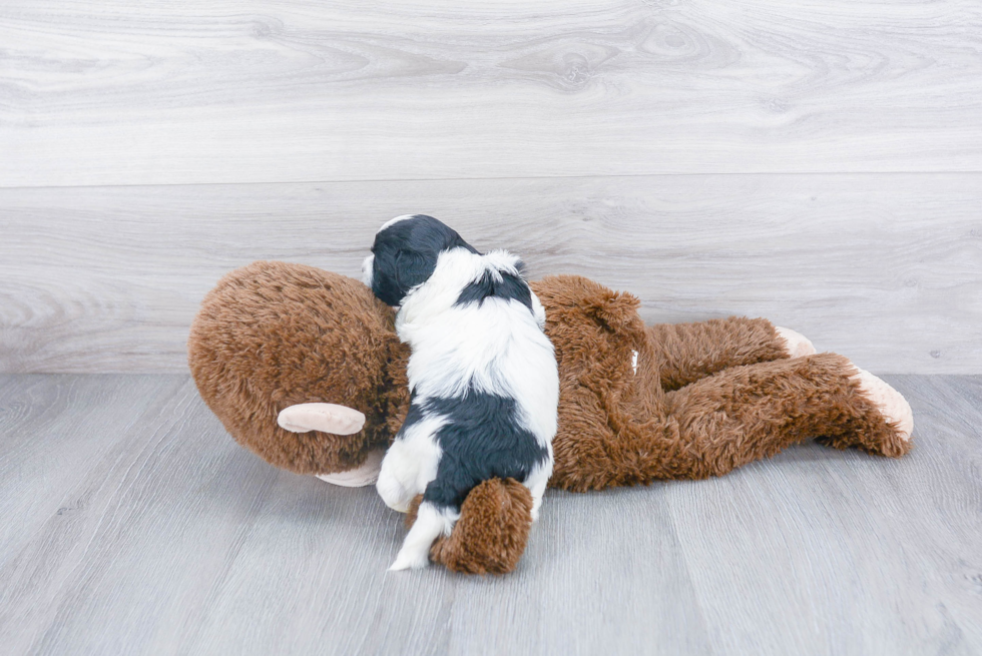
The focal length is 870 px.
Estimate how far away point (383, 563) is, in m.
0.717
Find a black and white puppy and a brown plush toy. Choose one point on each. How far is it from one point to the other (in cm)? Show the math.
Black and white puppy: at (461, 377), depth ≈ 70.4 cm
Brown plush toy: at (609, 397), depth ≈ 78.9 cm
Difference in the image plane ≈ 13.3 cm
Depth difference = 78.9 - 70.4 = 8.5 cm
Distance = √(difference in the image plane² + depth difference²) = √(13.3² + 8.5²) = 15.8 cm
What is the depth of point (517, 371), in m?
0.716
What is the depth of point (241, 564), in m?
0.721
